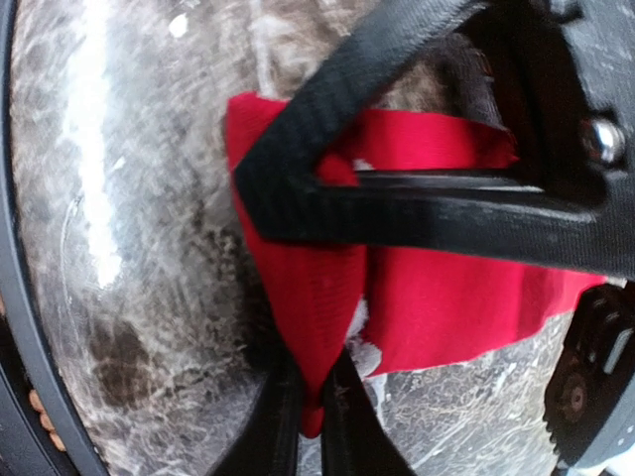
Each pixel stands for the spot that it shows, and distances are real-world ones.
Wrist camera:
- What's the spatial distance between pixel <143, 349> and pixel <219, 426>?
- 3.5 cm
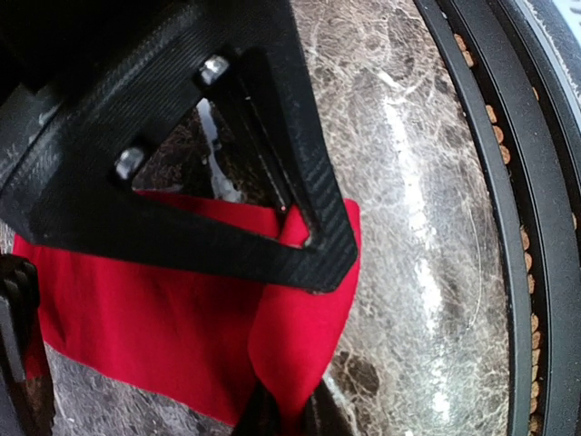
- What's the spatial distance between pixel <323, 242> and pixel <230, 105>?
- 4.2 cm
